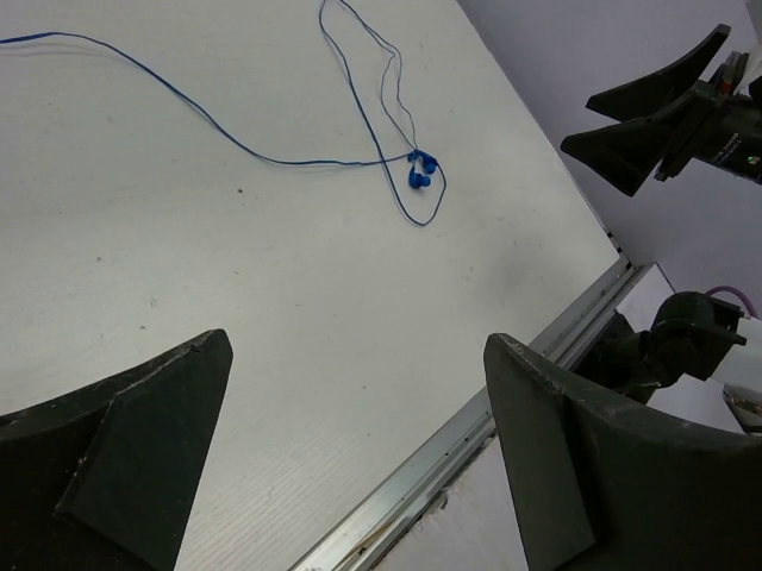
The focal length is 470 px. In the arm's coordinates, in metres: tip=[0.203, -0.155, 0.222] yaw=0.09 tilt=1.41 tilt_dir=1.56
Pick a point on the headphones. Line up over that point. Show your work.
Headphones: pixel (419, 181)
Spot straight below the gripper: (193, 442)
Gap right in the picture ≈ 0.183 m
Gap up in the picture ≈ 0.294 m
Picture right, in the arm's axes = (cos(yaw), sin(yaw)) = (cos(0.09), sin(0.09)) = (0.996, 0.090)
Picture up, in the arm's axes = (-sin(yaw), cos(yaw)) = (-0.090, 0.996)
Move = gap right * picture right + gap up * picture up = 0.183 * (0.996, 0.090) + 0.294 * (-0.090, 0.996) = (0.156, 0.309) m
New position = tip + move = (0.203, -0.155) + (0.156, 0.309) = (0.359, 0.154) m
Distance to move = sqrt(0.156^2 + 0.309^2) = 0.346 m
Lined up before the move (within 0.02 m)? 0.346 >= 0.02, so no
